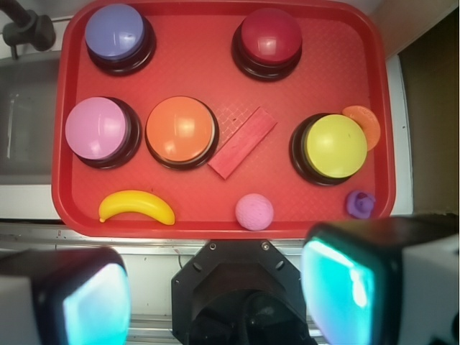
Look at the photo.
Given that the orange button at (182,129) won't move, must the purple duck go left or right to reach it?
Left

What horizontal direction, left or right, takes the blue-purple button at (115,31) to the yellow button at (336,145) in this picture?
Right

which direction does the pink ball need to be dragged to reach the blue-purple button at (115,31), right or left?
Left

Relative to the photo, should the tray at (215,64) be pushed down or up so it arrives at the yellow button at (336,145)?
Down

